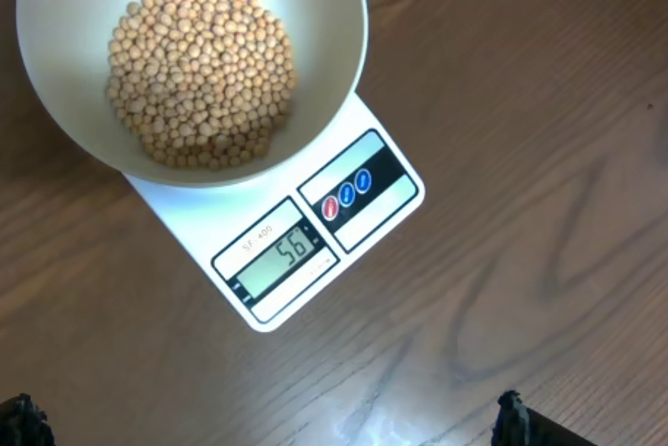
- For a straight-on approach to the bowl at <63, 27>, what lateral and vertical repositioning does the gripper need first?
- left: 0.111 m and up: 0.075 m
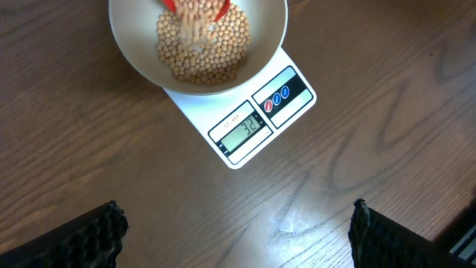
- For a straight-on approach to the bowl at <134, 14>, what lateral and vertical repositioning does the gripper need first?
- left: 0.111 m and up: 0.074 m
